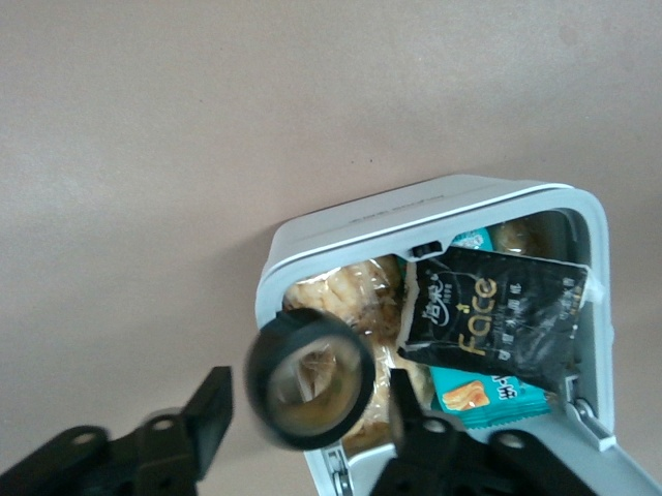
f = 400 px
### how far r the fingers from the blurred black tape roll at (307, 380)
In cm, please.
1.2

